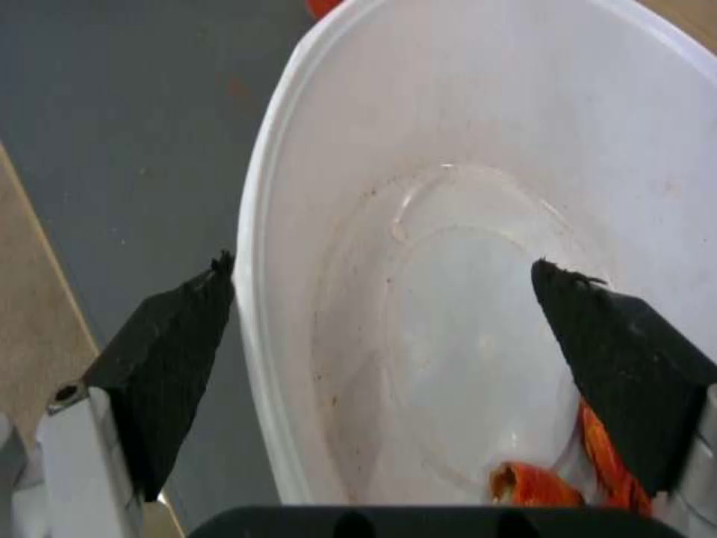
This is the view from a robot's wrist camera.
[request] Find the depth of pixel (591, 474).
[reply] Approx. 183 mm
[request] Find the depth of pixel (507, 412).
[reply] Approx. 194 mm
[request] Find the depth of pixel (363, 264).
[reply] Approx. 212 mm
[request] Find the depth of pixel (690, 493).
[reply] Approx. 74 mm
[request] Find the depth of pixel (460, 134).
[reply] Approx. 225 mm
